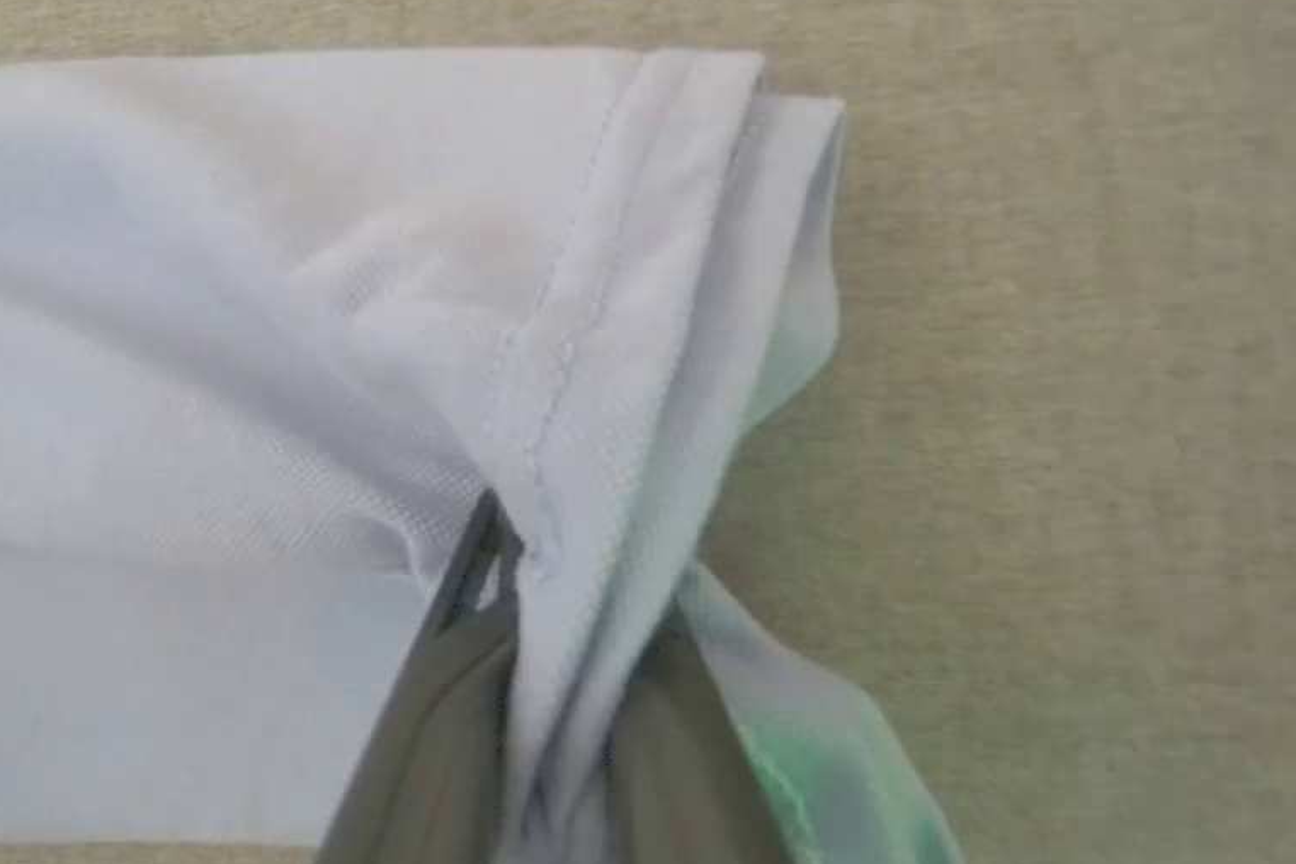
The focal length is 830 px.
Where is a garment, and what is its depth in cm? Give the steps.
Position in the image: (21, 375)
Edges: (223, 58), (223, 841)
Apparent size = 841 - 58 = 783 px
Actual size ≈ 15.0 cm
Depth = focal length × actual size / apparent size = 830 × 15.0 / 783 = 15.9 cm
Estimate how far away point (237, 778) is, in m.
0.16
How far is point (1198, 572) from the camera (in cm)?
12.4
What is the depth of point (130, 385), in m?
0.14
